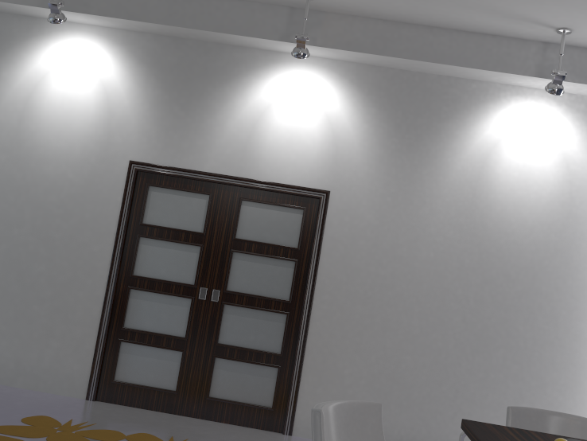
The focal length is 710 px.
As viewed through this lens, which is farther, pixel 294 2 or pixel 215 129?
pixel 215 129

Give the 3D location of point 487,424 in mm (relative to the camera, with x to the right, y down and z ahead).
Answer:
(930, 979, 3398)

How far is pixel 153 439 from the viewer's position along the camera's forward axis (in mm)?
5110

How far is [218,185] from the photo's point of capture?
6.10 meters

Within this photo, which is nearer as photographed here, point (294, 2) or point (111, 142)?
point (294, 2)

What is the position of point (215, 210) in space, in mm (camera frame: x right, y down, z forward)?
(-674, -87, 6083)

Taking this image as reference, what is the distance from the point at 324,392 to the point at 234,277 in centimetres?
123

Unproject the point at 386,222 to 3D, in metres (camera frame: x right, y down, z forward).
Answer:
(0.79, 0.02, 5.96)

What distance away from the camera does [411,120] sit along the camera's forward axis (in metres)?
6.01

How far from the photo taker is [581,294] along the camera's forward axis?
19.1ft

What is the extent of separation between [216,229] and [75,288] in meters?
1.31

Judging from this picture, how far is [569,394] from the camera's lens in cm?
577

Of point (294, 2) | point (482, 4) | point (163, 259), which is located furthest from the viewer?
point (163, 259)

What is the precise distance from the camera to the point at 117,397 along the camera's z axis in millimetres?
6018

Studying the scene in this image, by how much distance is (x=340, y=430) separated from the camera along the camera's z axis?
3225mm

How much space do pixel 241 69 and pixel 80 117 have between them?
1.47 metres

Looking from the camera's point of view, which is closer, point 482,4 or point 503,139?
point 482,4

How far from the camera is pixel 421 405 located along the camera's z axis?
230 inches

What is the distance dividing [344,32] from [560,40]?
1.74 metres

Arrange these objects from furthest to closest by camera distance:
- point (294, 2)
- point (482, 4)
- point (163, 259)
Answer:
point (163, 259), point (294, 2), point (482, 4)

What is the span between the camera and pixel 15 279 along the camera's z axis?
20.1 feet

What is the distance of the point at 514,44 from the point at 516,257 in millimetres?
1752

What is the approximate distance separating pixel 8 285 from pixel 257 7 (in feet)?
10.4
